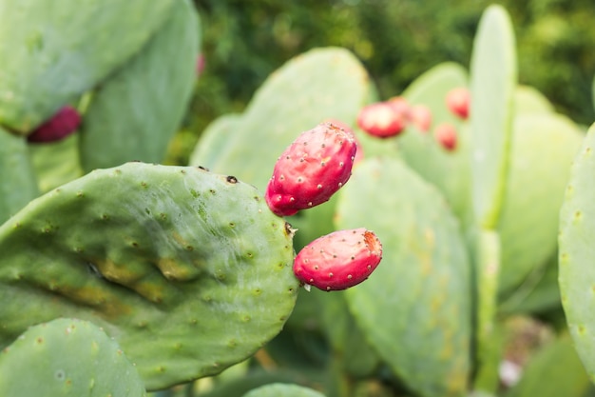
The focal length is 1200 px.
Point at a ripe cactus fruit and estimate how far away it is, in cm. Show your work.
Pixel: (311, 169)
Opposite edges: (271, 209), (349, 131)
Apparent size = √((349 - 271)² + (209 - 131)²) = 110 px
Physical size ≈ 7.9 cm
Depth = focal length × physical size / apparent size = 1200 × 7.9 / 110 = 86.2 cm
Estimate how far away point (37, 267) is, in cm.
90.8
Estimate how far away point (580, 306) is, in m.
0.94
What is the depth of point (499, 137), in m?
1.27
